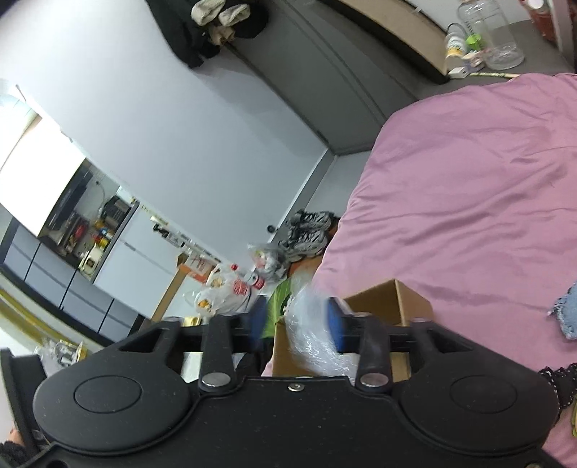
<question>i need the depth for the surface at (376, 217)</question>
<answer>0.407m</answer>
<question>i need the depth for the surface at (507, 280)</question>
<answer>0.212m</answer>
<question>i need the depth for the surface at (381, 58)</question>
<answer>0.529m</answer>
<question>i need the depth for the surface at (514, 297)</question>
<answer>0.197m</answer>
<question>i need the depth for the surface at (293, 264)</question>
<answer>1.272m</answer>
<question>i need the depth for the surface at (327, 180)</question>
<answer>1.523m</answer>
